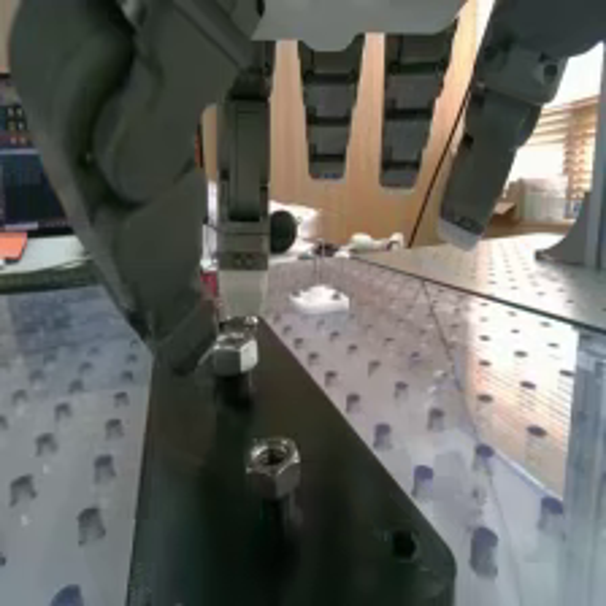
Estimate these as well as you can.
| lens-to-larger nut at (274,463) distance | 0.09 m. |
